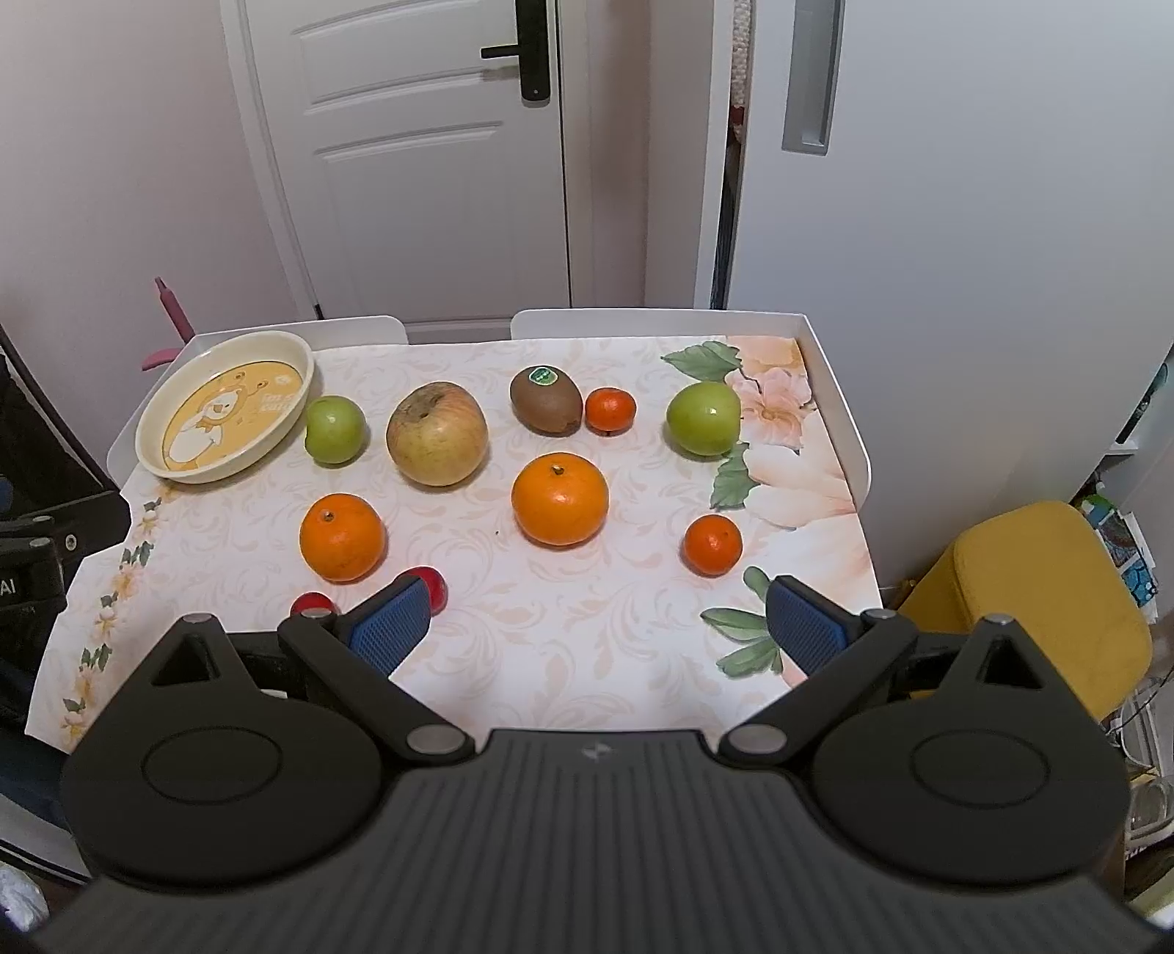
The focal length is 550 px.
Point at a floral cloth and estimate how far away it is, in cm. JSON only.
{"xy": [593, 634], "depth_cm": 31.3}
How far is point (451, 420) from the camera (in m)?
0.355
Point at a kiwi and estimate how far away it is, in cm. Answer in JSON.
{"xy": [544, 395], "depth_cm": 40.9}
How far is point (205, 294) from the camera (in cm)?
101.0
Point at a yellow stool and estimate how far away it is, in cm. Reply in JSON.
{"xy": [1037, 564], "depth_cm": 68.2}
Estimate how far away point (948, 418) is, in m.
0.686
